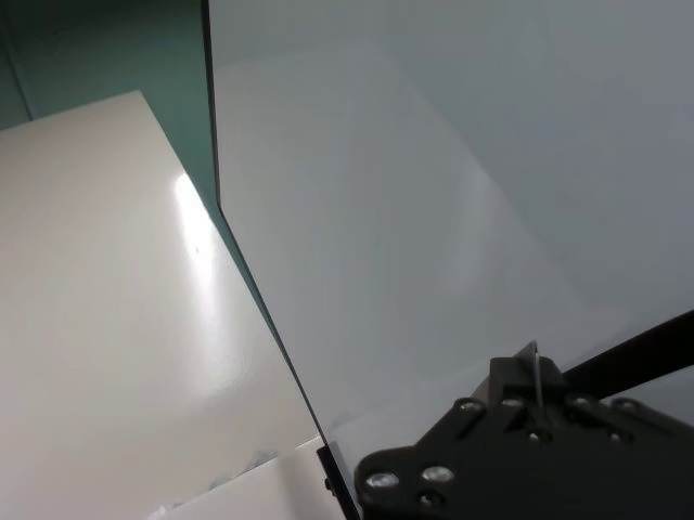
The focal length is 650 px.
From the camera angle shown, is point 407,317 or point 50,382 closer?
point 407,317

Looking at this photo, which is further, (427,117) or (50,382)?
(50,382)

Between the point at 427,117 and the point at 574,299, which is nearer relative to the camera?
the point at 574,299

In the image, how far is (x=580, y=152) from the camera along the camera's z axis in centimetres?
22.7

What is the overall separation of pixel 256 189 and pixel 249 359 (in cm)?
66.7

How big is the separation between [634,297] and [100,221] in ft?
4.76

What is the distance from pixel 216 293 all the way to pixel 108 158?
1.638 ft

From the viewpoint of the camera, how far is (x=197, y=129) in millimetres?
1813

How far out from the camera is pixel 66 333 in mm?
1319

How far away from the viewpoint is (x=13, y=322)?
132.5 centimetres

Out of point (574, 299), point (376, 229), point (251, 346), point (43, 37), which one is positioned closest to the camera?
point (574, 299)

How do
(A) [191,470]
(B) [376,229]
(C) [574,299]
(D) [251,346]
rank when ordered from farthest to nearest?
1. (D) [251,346]
2. (A) [191,470]
3. (B) [376,229]
4. (C) [574,299]

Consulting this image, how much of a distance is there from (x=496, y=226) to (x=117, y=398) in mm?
1106

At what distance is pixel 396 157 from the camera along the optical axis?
36.0 cm

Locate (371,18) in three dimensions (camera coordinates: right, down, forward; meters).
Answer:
(0.007, -0.125, 0.329)

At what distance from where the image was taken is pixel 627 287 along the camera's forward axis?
0.23 metres

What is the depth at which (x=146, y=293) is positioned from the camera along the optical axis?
1.39 metres

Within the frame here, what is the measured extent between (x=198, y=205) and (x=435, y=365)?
1239mm

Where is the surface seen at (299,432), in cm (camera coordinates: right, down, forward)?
(-10.6, 30.6, 122.3)

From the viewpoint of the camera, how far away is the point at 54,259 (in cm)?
143.0

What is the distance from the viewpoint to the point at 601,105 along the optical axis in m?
0.21

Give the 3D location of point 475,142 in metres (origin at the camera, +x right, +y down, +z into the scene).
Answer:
(0.051, -0.054, 0.283)

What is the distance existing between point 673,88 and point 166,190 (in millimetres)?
1506
